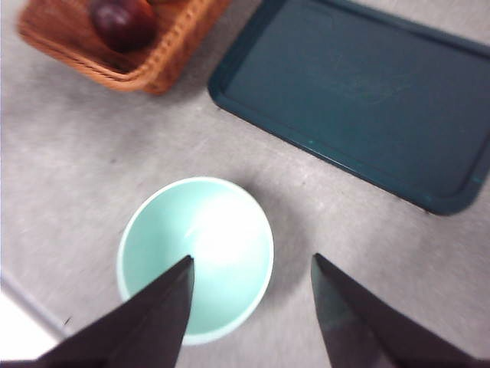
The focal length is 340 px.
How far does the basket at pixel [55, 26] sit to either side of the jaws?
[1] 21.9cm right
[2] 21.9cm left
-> [2]
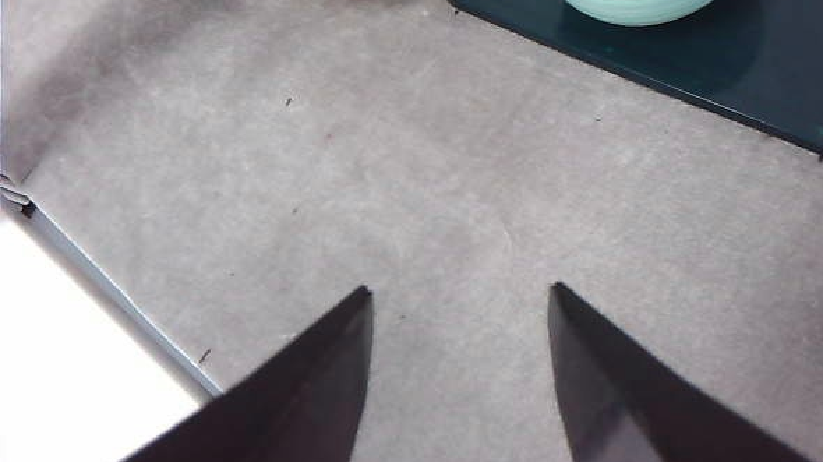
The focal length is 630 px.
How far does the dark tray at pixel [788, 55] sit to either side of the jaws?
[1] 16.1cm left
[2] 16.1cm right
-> [2]
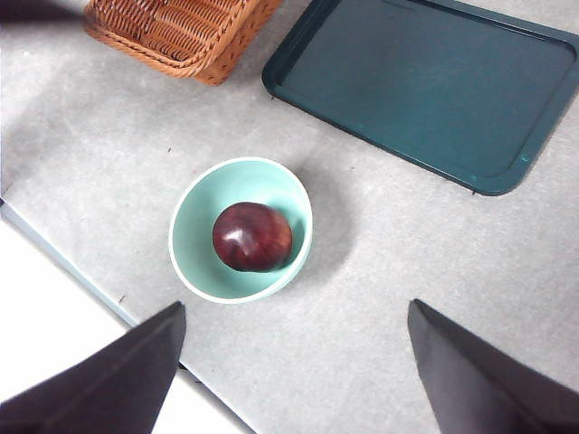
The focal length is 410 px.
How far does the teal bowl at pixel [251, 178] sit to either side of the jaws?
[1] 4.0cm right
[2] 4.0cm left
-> [2]
